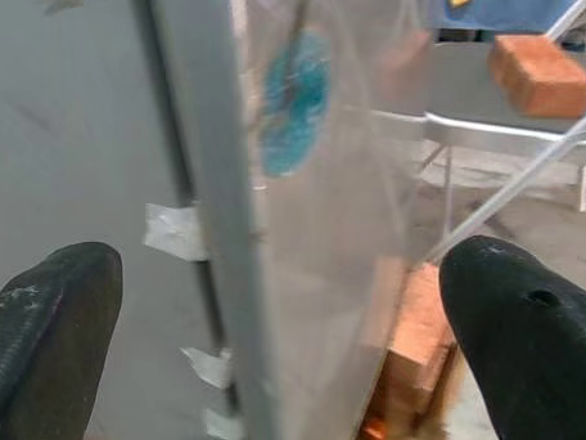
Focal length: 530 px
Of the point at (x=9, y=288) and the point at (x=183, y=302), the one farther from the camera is the point at (x=183, y=302).
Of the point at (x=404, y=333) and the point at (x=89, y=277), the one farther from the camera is the point at (x=404, y=333).
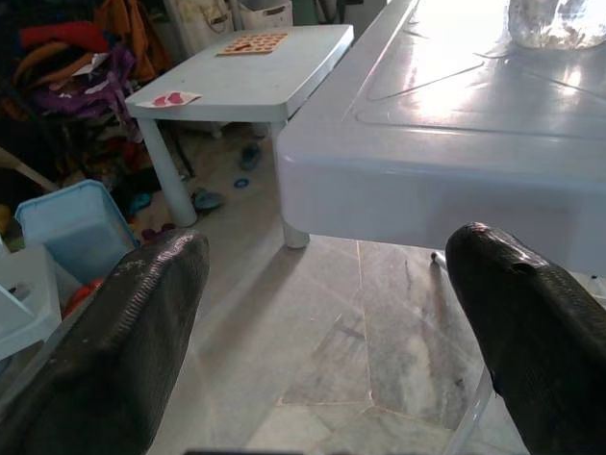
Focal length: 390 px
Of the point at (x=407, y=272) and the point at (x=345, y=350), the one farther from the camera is the point at (x=407, y=272).
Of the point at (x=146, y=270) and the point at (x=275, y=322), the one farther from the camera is the point at (x=275, y=322).
